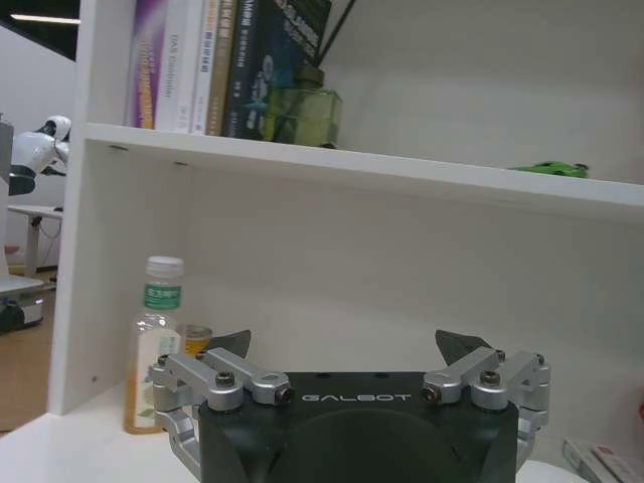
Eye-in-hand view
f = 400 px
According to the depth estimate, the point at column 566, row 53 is 54.7 cm from the camera.
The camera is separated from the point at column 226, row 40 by 45.0 cm.
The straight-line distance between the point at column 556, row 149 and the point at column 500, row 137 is 7.8 cm.
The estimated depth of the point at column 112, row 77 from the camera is 46.1 cm.
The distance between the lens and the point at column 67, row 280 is 44.9 cm.
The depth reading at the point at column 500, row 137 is 57.1 cm.
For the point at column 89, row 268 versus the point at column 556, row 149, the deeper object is the point at column 556, row 149.
